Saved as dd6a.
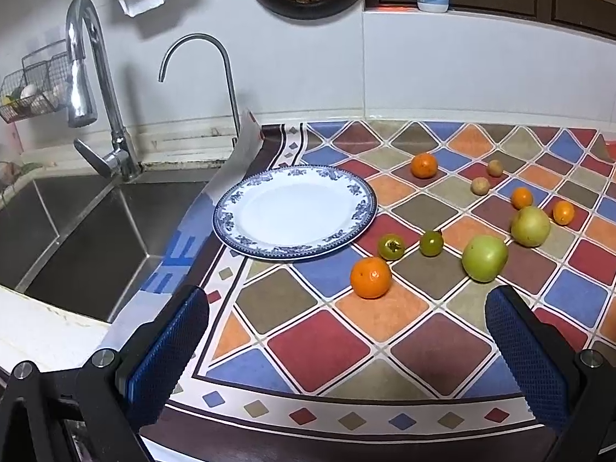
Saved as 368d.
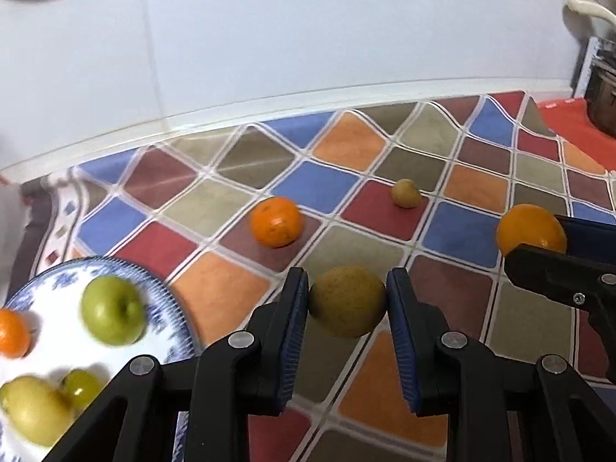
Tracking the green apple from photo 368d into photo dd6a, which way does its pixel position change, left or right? Right.
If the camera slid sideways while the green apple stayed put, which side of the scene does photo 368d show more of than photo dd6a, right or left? Right.
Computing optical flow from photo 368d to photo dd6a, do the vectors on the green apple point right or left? Right.
